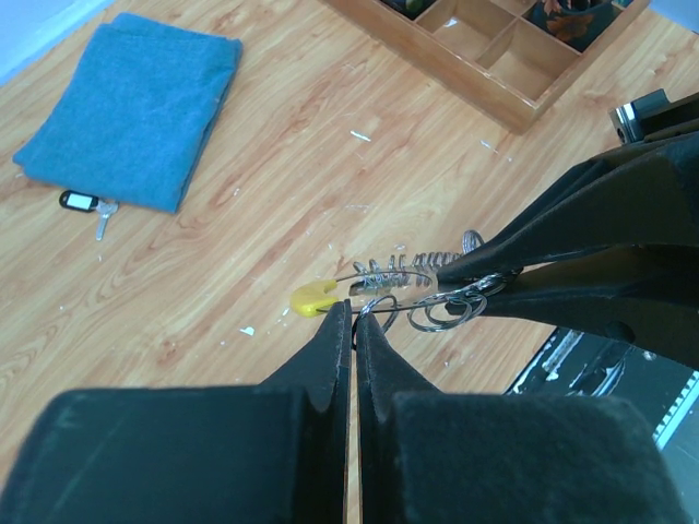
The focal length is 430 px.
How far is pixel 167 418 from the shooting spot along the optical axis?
33 mm

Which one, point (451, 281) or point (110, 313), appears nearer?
point (451, 281)

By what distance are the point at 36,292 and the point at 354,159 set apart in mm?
378

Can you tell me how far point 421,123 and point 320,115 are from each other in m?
0.12

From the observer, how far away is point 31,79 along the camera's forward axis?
55.1 centimetres

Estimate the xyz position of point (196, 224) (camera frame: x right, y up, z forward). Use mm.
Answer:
(-178, 46, 474)

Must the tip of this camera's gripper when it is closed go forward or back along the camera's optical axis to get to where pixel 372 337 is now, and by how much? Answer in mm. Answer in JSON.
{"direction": "back", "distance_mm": 36}

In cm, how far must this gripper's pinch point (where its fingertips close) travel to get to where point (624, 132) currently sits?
11.8

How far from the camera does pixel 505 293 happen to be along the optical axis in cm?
16.0

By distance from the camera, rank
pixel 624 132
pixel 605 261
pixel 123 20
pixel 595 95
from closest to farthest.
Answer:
pixel 605 261
pixel 624 132
pixel 595 95
pixel 123 20

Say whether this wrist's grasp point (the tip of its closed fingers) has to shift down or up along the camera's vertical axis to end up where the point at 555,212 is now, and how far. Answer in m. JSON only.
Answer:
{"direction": "up", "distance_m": 0.035}

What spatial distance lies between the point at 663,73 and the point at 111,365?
703 mm

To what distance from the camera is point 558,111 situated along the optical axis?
1.622ft

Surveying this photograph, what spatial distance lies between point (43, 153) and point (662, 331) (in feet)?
1.98

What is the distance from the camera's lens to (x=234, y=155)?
0.50 metres

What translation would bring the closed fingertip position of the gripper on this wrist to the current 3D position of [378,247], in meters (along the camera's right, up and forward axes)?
(0.024, 0.038, 0.305)

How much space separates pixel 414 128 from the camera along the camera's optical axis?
498 mm

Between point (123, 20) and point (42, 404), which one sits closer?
point (42, 404)

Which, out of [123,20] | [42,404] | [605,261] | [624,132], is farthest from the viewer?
[123,20]

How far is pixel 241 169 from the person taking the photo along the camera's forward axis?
492 mm

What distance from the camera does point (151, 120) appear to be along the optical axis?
1.642 feet

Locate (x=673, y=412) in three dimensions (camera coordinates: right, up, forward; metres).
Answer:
(0.291, -0.134, 0.387)

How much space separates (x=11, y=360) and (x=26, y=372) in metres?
0.02

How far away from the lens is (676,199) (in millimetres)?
89

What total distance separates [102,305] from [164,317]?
7.2 centimetres

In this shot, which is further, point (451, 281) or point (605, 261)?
point (451, 281)

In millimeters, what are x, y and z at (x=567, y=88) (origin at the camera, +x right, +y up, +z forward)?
(250, 210, 501)
